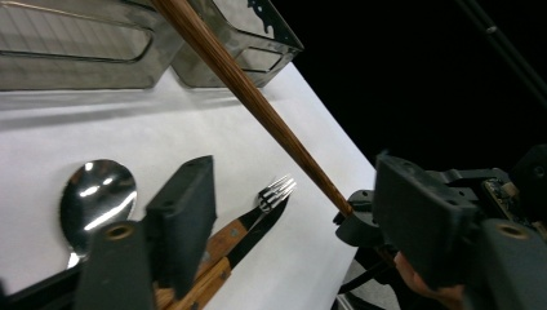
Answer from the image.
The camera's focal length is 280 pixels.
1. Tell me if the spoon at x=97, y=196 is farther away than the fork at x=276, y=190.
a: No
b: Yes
a: No
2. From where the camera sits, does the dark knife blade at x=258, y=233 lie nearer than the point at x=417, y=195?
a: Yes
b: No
b: No
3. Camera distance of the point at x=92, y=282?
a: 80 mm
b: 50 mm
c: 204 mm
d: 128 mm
b: 50 mm
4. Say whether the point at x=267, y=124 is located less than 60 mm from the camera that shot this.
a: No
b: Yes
a: No
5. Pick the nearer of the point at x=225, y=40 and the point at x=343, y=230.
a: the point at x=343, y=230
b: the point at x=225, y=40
a: the point at x=343, y=230
